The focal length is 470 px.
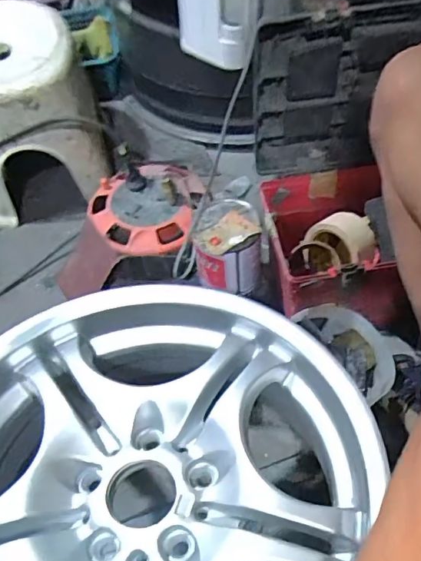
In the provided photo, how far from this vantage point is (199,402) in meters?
0.484

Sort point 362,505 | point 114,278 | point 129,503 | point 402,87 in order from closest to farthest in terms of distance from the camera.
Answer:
point 362,505, point 402,87, point 129,503, point 114,278

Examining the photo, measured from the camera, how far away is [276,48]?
0.621 meters

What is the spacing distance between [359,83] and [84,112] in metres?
0.417

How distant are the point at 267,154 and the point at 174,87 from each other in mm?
338

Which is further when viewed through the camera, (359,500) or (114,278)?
(114,278)

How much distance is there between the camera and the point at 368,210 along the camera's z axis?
0.711m

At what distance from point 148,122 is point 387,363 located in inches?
27.80

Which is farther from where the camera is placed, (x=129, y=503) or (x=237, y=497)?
(x=129, y=503)

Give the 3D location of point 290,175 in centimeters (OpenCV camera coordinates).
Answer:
(12.2, -14.5, 73.6)

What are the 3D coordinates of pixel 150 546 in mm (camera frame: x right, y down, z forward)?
(-56, 242, 393)

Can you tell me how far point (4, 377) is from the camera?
535mm

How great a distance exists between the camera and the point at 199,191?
2.717 ft

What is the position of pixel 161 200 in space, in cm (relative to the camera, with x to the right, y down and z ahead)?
(-7.3, -11.5, 81.1)

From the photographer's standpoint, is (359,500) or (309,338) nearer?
(359,500)

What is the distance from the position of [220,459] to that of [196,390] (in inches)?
3.05

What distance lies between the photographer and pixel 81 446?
46.3 cm

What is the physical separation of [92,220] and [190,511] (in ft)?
1.741

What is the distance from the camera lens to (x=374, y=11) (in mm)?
604

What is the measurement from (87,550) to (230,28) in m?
0.586

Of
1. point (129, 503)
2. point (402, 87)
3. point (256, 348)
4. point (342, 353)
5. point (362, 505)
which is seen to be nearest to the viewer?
point (362, 505)

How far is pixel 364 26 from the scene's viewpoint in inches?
24.24

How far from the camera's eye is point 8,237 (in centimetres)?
90.6
